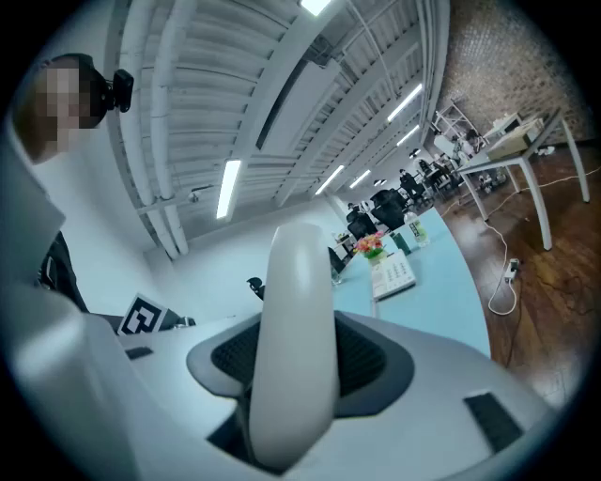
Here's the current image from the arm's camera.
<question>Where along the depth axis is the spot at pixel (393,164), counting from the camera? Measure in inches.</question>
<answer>165.3 inches</answer>
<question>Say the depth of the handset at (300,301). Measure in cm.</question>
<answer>8.0 centimeters</answer>
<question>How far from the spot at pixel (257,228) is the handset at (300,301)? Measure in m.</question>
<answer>3.536 meters</answer>
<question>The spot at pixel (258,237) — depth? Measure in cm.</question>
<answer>334.3 centimeters</answer>
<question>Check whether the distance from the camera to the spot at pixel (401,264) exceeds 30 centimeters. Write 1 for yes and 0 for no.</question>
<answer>1</answer>
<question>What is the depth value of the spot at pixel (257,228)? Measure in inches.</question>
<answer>135.3 inches</answer>
